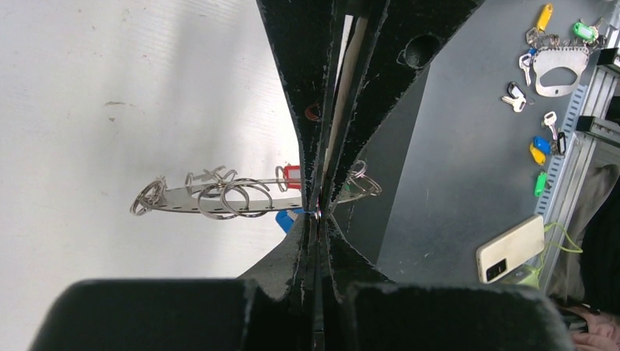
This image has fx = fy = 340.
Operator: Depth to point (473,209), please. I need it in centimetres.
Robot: 56.5 centimetres
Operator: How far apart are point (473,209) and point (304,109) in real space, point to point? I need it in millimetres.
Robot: 550 millimetres
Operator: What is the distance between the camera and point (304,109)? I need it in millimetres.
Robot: 99 millimetres
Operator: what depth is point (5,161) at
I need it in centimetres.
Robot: 32.4 centimetres
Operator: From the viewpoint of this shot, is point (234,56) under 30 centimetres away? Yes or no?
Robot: no
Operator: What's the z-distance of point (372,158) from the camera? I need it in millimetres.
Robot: 469 millimetres
